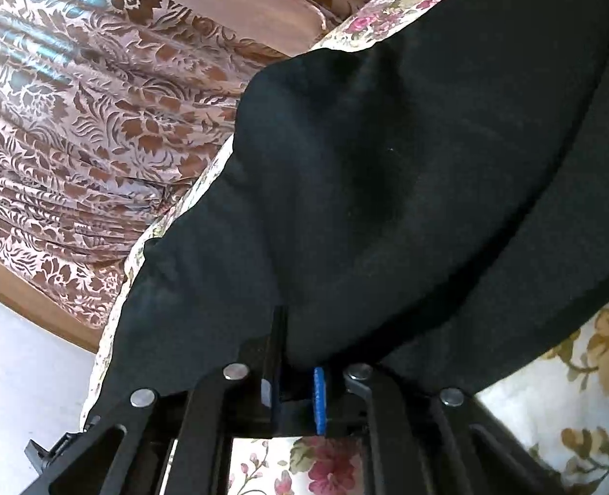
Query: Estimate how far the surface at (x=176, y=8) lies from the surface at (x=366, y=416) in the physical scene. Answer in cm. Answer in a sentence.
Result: A string stretched from the surface at (x=366, y=416) to the surface at (x=176, y=8) would measure 61.1 cm.
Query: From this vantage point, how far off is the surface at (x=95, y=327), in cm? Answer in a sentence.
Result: The surface at (x=95, y=327) sits 86.0 cm from the camera.
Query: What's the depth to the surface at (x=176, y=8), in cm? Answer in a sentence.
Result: The surface at (x=176, y=8) appears at a camera distance of 37.2 cm.
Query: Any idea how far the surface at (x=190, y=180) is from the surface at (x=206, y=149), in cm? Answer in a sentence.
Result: Measured in 3D, the distance from the surface at (x=190, y=180) to the surface at (x=206, y=149) is 8.2 cm.
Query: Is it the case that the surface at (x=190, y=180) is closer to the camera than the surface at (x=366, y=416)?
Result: No.
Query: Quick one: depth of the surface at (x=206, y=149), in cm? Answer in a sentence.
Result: From the viewpoint of this photo, the surface at (x=206, y=149) is 59.3 cm away.
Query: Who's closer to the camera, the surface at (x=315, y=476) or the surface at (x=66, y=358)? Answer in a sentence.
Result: In the comparison between the surface at (x=315, y=476) and the surface at (x=66, y=358), the closer to the camera is the surface at (x=315, y=476).
